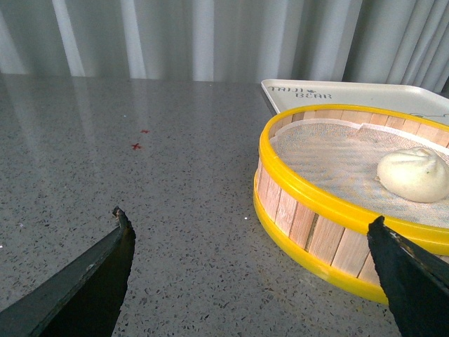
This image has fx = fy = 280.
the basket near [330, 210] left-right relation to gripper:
Right
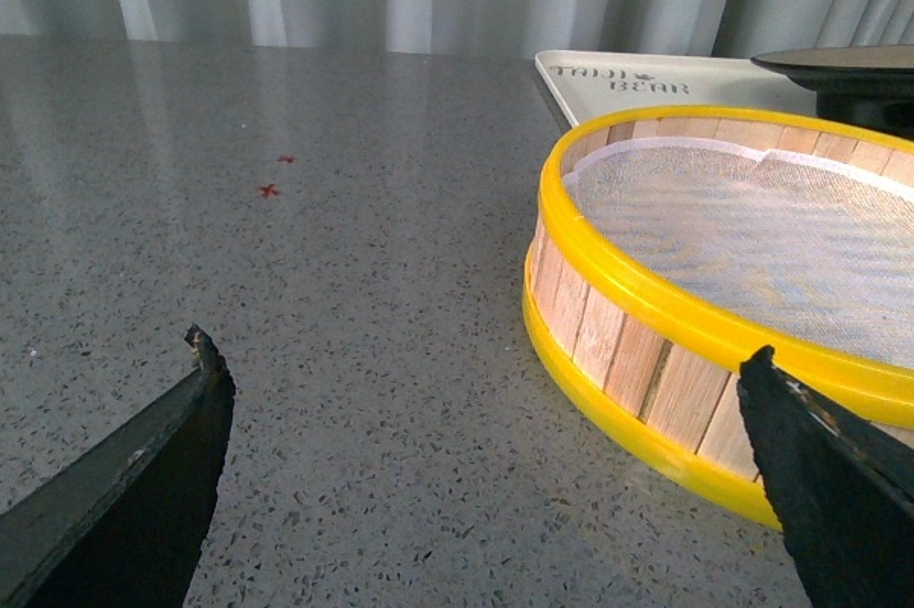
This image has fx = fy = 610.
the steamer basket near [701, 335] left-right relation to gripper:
Right
